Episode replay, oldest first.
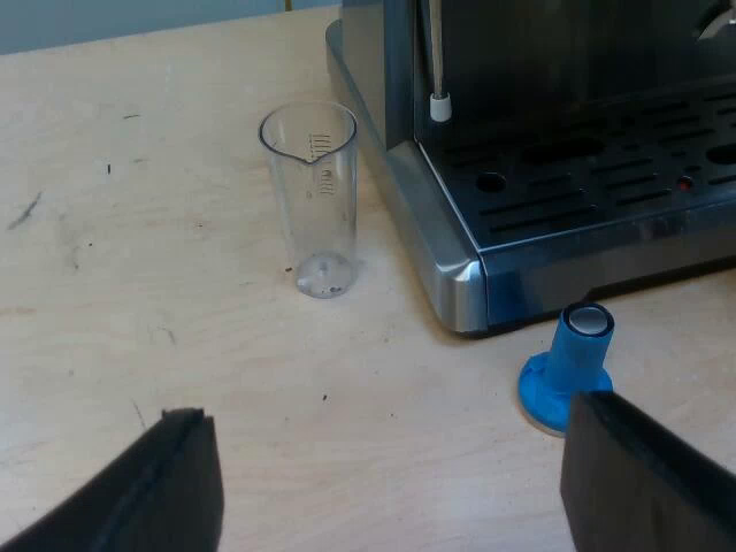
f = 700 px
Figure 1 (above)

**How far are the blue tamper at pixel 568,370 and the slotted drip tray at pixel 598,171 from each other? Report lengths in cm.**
14.7cm

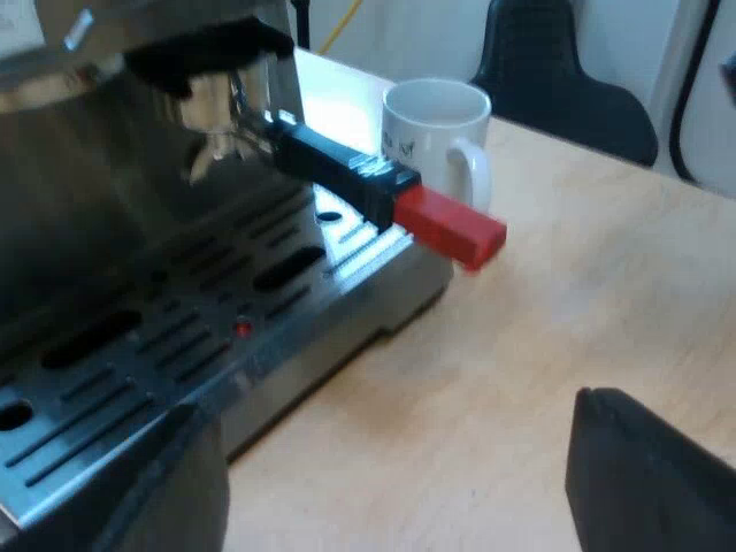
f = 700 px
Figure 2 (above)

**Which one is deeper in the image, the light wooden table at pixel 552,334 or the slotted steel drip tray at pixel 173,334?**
The light wooden table

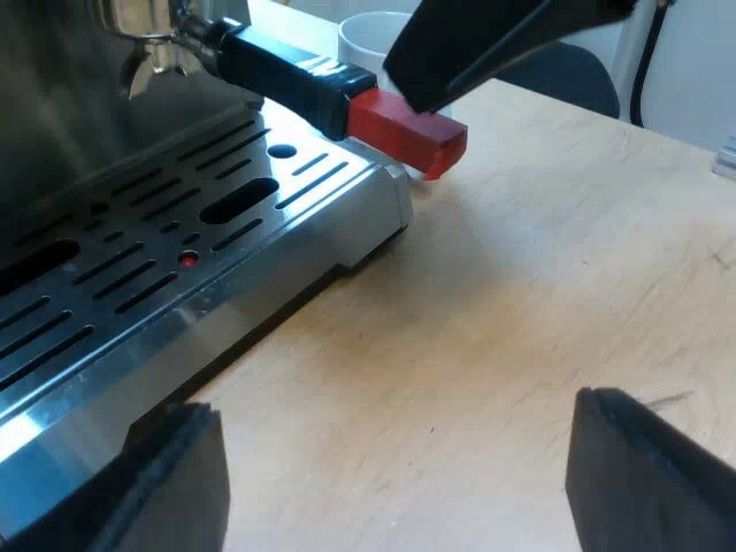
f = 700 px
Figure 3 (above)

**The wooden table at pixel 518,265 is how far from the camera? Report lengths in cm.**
46.2cm

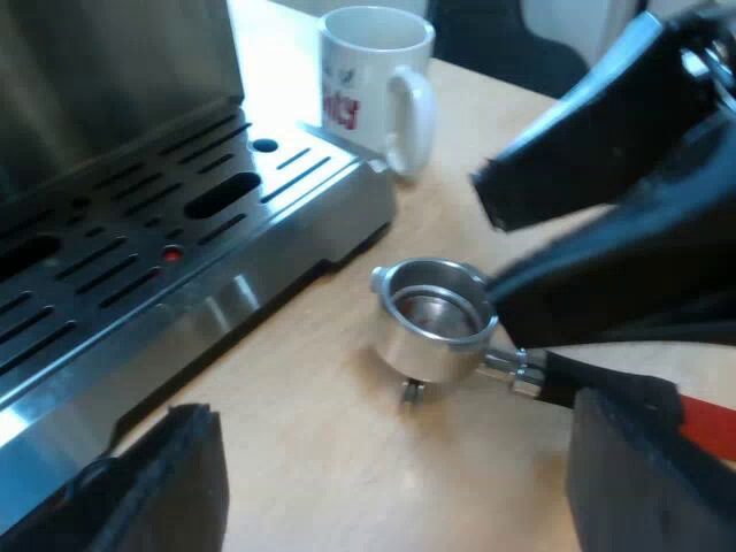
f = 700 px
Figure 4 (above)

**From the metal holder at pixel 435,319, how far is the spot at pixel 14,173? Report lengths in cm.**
23.3cm

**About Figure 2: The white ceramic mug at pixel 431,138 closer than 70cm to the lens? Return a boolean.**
True

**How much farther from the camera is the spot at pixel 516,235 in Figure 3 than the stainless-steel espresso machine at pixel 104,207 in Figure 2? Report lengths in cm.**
9.6cm

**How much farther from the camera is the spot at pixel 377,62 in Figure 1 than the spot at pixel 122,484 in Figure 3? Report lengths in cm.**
34.9cm

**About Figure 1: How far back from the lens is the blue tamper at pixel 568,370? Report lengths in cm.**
35.0cm

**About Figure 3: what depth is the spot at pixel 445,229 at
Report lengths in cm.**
48.7cm

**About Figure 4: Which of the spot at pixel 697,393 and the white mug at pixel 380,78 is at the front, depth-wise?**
The spot at pixel 697,393

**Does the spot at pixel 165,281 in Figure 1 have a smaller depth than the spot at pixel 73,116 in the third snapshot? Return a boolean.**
False

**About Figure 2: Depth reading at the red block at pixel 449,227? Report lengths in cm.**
28.3cm

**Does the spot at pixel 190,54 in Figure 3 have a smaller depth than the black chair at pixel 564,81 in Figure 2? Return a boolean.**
True

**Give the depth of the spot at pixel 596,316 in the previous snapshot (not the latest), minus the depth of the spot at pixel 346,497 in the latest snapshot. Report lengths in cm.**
10.7cm

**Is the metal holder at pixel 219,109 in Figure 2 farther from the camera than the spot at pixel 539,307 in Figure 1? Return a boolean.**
False

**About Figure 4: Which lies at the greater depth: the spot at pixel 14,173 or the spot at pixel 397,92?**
The spot at pixel 397,92

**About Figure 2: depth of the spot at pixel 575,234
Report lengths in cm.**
55.8cm

